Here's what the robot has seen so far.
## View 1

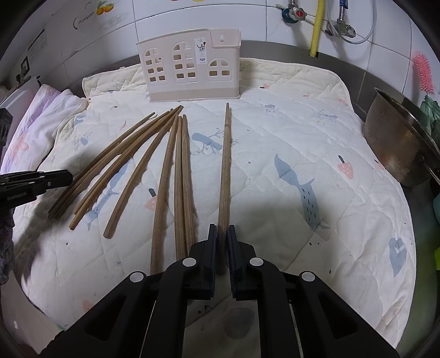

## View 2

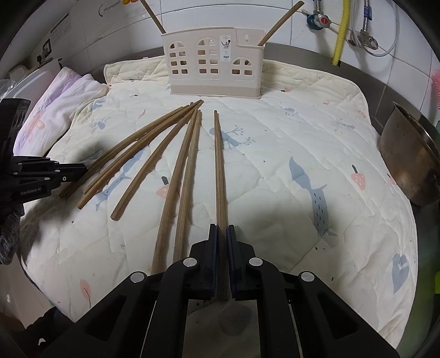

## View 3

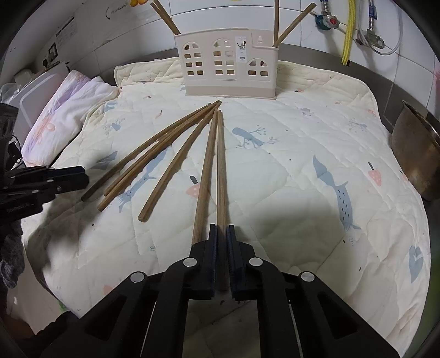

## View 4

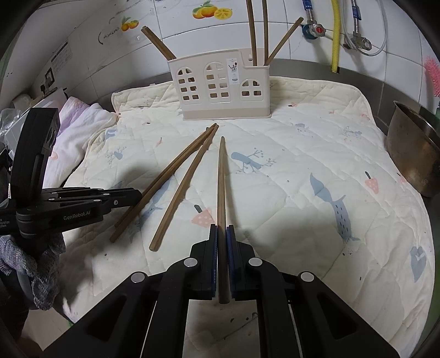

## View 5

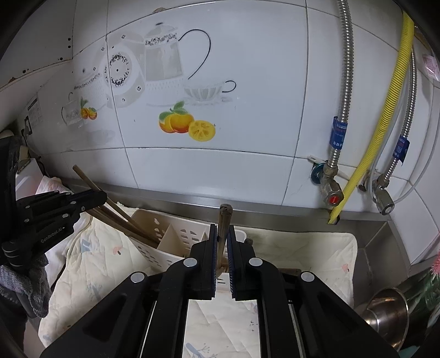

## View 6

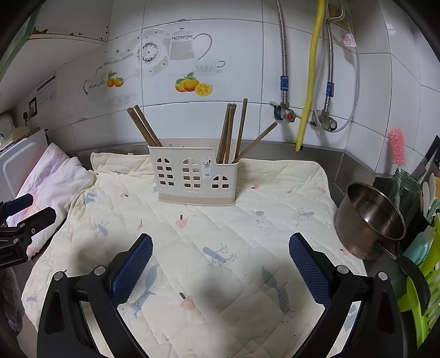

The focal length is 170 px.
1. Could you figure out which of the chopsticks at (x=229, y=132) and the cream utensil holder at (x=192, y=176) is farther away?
the cream utensil holder
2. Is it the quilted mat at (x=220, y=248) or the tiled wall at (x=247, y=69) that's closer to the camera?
the quilted mat
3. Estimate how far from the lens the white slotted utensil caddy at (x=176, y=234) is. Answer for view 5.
about 29.4 cm
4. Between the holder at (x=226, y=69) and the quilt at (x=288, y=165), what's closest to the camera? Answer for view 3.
the quilt
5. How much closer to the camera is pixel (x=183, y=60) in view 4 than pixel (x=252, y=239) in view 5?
9.5 cm
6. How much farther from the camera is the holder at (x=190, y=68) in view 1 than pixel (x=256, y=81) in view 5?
4.8 cm
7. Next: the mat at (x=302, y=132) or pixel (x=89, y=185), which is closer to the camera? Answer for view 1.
pixel (x=89, y=185)
